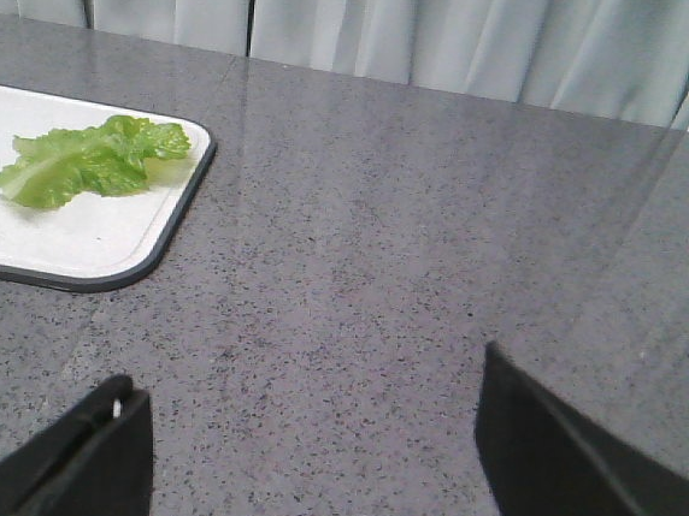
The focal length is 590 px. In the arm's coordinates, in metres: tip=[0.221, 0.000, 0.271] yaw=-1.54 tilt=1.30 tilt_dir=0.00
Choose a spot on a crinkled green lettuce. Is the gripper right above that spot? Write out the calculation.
Crinkled green lettuce: pixel (60, 165)
Spot straight below the gripper: below the picture
Offset right in the picture ≈ -0.166 m
Offset up in the picture ≈ 0.314 m
Picture right, in the arm's axes = (cos(yaw), sin(yaw)) = (cos(-1.54), sin(-1.54)) = (0.031, -1.000)
Picture up, in the arm's axes = (-sin(yaw), cos(yaw)) = (1.000, 0.031)
Move = offset right × picture right + offset up × picture up = -0.166 × (0.031, -1.000) + 0.314 × (1.000, 0.031) = (0.309, 0.176) m
Target = tip + move = (0.221, 0.000) + (0.309, 0.176) = (0.530, 0.176) m
Distance to move = √(0.309² + 0.176²) = 0.356 m
Lined up (within 0.02 m)? 0.356 ≥ 0.02, so no
